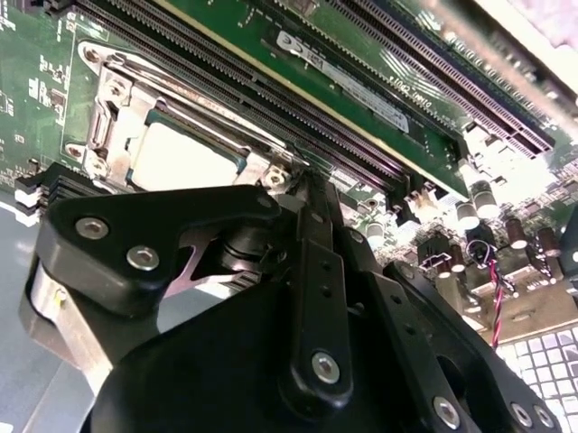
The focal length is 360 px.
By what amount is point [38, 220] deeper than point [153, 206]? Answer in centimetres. 10.1 cm
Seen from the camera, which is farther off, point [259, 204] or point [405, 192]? point [405, 192]
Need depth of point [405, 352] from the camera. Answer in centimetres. 7.4 cm
